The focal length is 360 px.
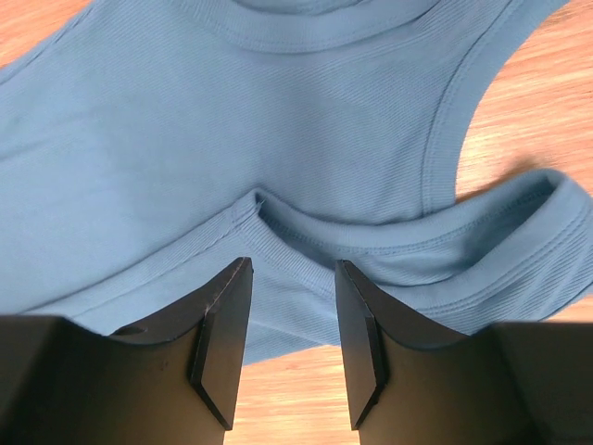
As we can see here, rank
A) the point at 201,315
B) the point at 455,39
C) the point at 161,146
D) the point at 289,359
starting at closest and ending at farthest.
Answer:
the point at 201,315
the point at 455,39
the point at 161,146
the point at 289,359

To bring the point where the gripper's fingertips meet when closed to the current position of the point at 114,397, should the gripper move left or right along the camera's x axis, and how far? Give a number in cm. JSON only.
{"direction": "left", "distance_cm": 2.1}

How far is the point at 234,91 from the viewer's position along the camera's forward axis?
0.211 metres

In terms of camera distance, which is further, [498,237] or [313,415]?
[313,415]

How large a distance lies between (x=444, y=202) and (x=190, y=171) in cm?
15.6

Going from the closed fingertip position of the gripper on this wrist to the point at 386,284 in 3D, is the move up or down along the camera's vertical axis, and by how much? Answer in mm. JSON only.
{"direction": "down", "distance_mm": 21}

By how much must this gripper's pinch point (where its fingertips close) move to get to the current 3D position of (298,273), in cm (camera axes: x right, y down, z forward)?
(0.3, 1.5, 8.8)

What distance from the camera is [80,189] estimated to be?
9.80 inches

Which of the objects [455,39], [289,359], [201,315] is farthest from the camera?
[289,359]

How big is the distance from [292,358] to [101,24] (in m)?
0.247

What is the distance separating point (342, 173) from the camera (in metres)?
0.215

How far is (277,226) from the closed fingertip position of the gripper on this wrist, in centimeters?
8.4

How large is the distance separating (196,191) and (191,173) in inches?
0.46

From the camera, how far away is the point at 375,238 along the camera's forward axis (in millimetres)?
222

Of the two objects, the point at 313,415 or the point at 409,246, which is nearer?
the point at 409,246

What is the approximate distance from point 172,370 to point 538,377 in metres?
0.050

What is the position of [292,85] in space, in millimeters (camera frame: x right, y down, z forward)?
(-3, -77, 205)

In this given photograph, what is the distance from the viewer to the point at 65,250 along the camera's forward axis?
0.873 ft

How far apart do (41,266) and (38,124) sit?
107mm

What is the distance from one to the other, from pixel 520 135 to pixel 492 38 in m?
0.052

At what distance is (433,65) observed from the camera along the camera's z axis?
18.9cm

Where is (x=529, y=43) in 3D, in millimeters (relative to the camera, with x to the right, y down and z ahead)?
(116, -89, 179)

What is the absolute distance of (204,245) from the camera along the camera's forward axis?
9.62 inches

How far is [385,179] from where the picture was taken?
0.211 meters

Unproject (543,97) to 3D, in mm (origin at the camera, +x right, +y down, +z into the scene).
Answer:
(126, -64, 185)

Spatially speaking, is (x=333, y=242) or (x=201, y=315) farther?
(x=333, y=242)

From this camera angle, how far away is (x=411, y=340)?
0.224ft
